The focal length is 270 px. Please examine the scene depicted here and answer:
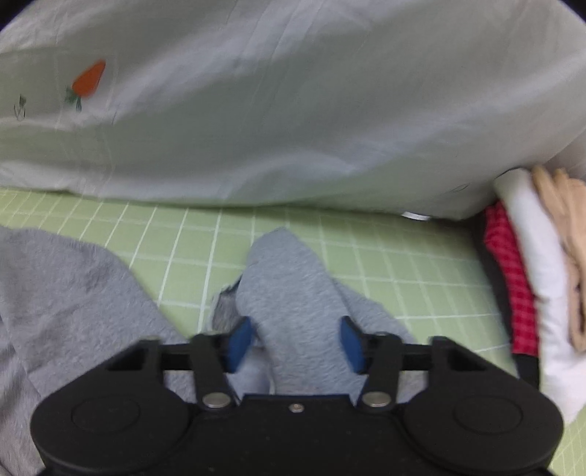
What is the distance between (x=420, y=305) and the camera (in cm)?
26.5

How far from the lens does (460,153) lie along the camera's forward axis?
0.232 m

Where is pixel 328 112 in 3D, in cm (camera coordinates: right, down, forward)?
(2.6, -11.9, 20.8)

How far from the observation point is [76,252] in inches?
8.17

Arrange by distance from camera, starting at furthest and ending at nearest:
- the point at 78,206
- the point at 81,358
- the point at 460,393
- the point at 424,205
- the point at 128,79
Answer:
1. the point at 424,205
2. the point at 78,206
3. the point at 128,79
4. the point at 81,358
5. the point at 460,393

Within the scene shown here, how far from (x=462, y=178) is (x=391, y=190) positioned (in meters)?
0.091

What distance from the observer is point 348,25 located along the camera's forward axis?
146mm

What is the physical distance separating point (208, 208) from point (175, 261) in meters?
0.085

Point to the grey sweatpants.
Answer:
(296, 293)

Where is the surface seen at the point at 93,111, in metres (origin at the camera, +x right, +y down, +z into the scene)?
(-0.204, -0.142, 0.188)

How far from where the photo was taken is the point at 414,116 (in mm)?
204

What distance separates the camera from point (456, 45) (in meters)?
0.145

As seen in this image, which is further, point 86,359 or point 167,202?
point 167,202

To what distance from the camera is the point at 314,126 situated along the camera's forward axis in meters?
0.220

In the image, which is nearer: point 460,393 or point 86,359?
point 460,393

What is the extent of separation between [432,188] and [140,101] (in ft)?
1.049

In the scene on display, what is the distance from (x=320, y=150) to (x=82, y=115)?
0.253 m

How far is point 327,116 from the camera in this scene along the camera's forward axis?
0.696 feet
